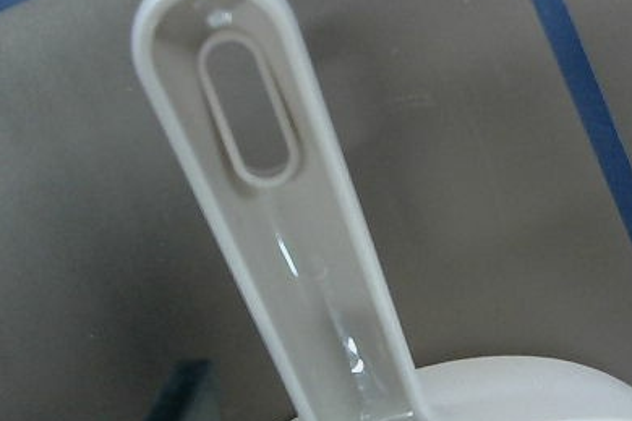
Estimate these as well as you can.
Would moving the gripper 200 millimeters in its pointing direction leave it still before the dustpan handle located at column 295, row 230?
Answer:
no
Measure how far the dustpan handle located at column 295, row 230 sits above or below the gripper's centerline in the wrist view. (in mm)
Answer:
A correction of 4 millimeters up.
Does the dustpan handle located at column 295, row 230 sit on the left-hand side of the gripper in this picture?
Answer:
yes
